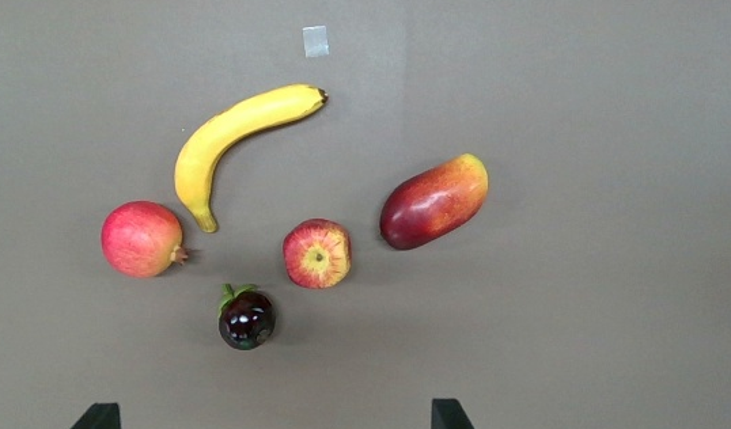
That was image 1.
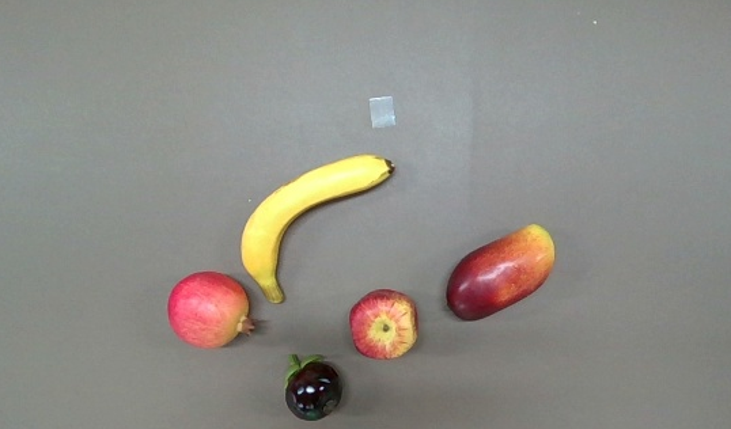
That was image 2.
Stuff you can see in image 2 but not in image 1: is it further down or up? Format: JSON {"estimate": "up"}
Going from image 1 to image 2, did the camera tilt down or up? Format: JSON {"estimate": "up"}
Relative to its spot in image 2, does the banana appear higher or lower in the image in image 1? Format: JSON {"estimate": "higher"}
